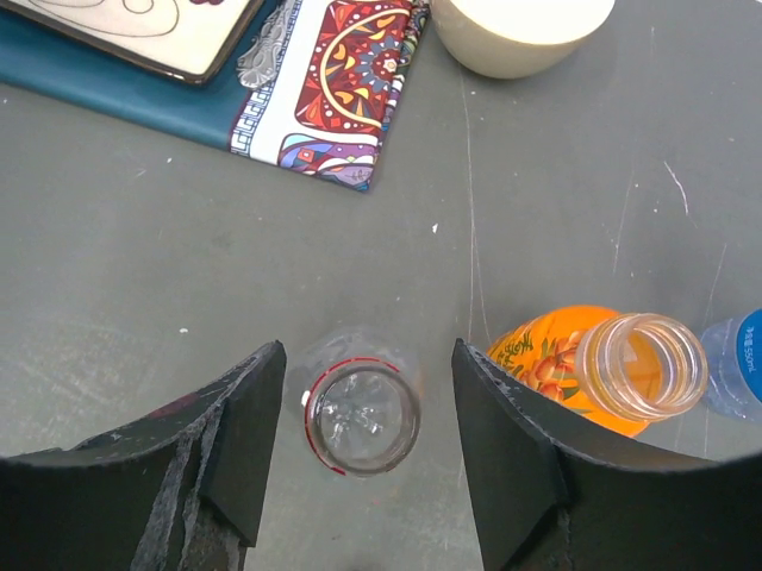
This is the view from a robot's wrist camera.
Is the bottle seen at (628, 371) leftward or rightward of the gripper?
right

what is distance of the bottle seen at (628, 371) to the camera
In cm, please. Number only.
17.4

